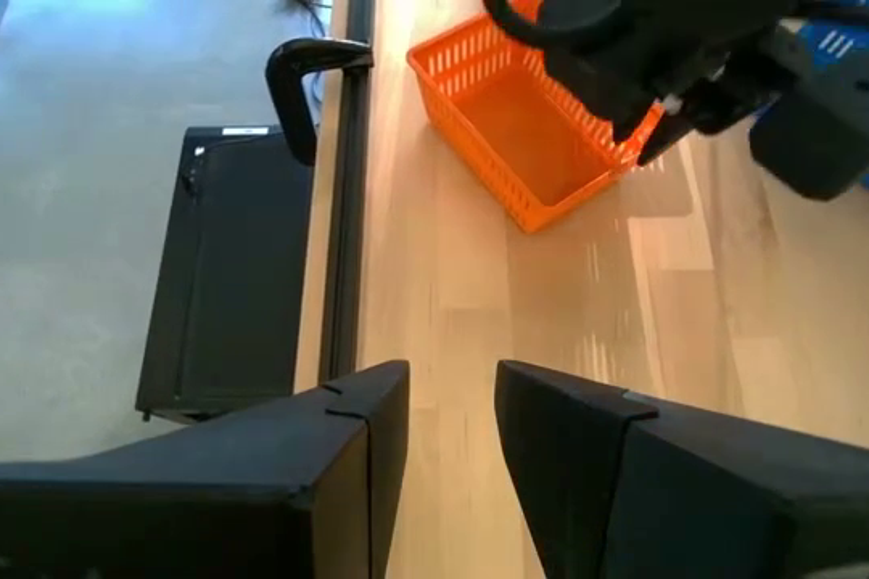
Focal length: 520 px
How much space is there between your fingertips and the blue basket at (832, 39) in inches?

about 17.6 inches

Looking at the image, is the orange basket at (543, 155) situated on the gripper's left or right?

right

How far is the orange basket at (543, 155) from me, looking through this camera in inches?

about 15.6 inches

